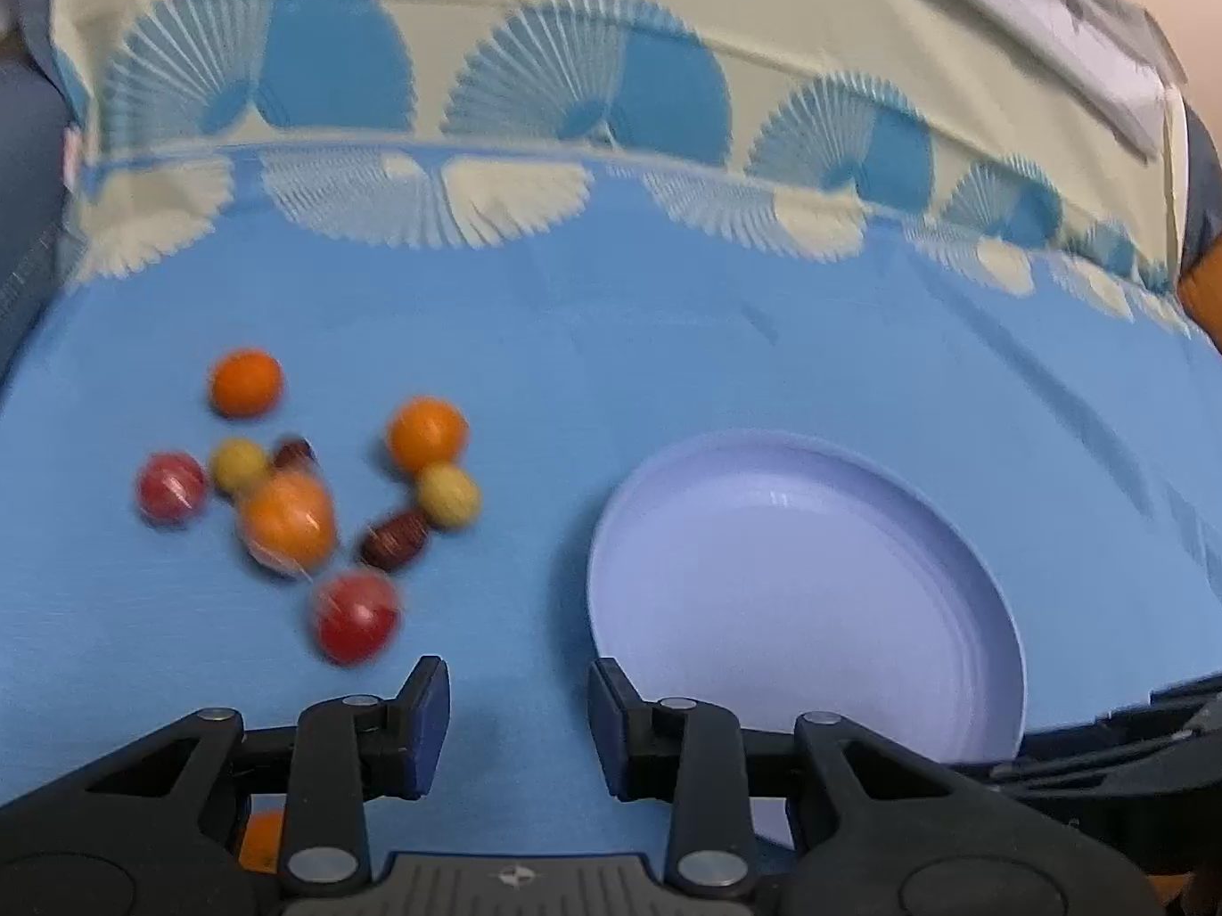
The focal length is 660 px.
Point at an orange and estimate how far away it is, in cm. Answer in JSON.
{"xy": [430, 429], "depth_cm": 27.7}
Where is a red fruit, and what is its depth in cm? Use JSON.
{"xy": [355, 606], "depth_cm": 22.1}
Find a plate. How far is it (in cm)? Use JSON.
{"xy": [771, 577], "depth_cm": 26.0}
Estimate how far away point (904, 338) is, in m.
0.434
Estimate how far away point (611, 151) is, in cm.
53.6
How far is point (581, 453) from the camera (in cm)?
31.4
